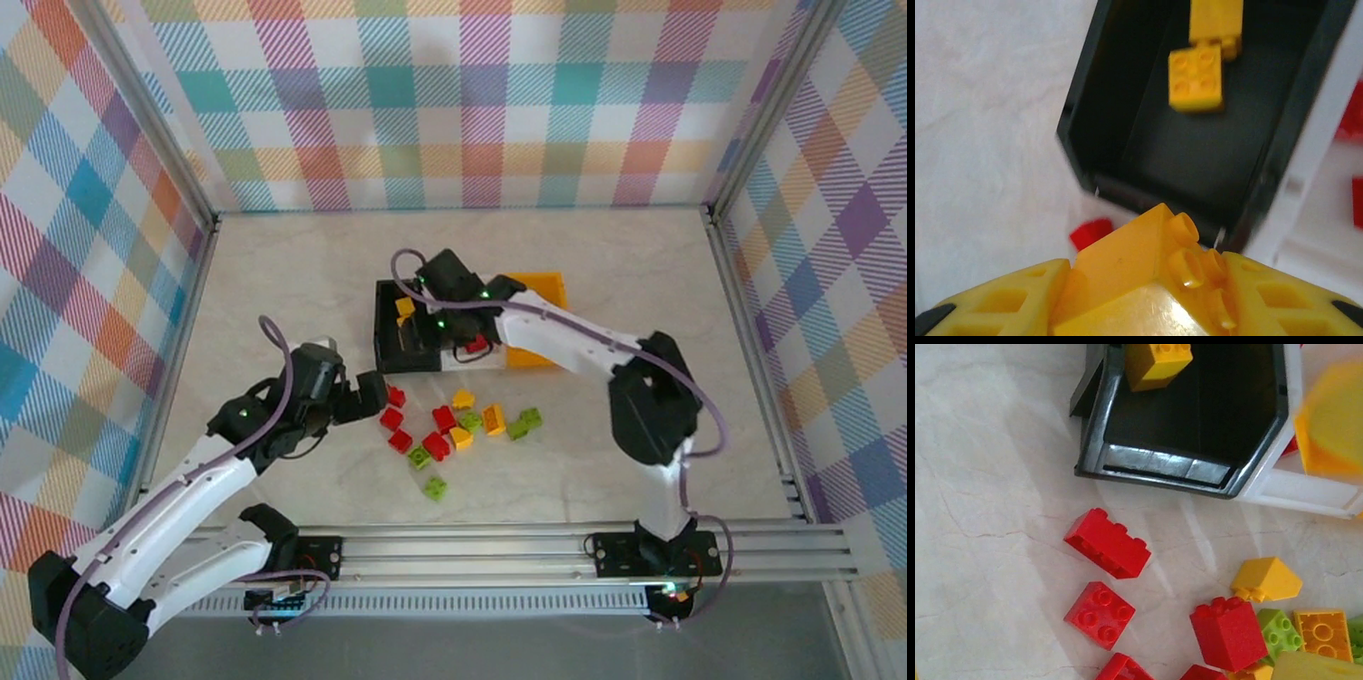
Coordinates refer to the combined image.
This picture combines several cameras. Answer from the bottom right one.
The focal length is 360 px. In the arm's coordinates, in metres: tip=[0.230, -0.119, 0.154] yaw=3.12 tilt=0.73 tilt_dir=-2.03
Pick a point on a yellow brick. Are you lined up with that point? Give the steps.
Yellow brick: at (1158, 352)
Spot straight below the gripper: (1013, 634)
Error right in the image ≈ 0.082 m
Error up in the image ≈ 0.182 m
Image right, in the arm's axes = (cos(yaw), sin(yaw)) = (cos(3.12), sin(3.12)) = (-1.000, 0.022)
Image up, in the arm's axes = (-sin(yaw), cos(yaw)) = (-0.022, -1.000)
Move = error right × image right + error up × image up = 0.082 × (-1.000, 0.022) + 0.182 × (-0.022, -1.000) = (-0.086, -0.180) m
New position = tip + move = (0.230, -0.119) + (-0.086, -0.180) = (0.144, -0.299) m
Length of the move = √((-0.086)² + (-0.180)²) = 0.199 m
Lined up (within 0.02 m)? 0.199 ≥ 0.02, so no
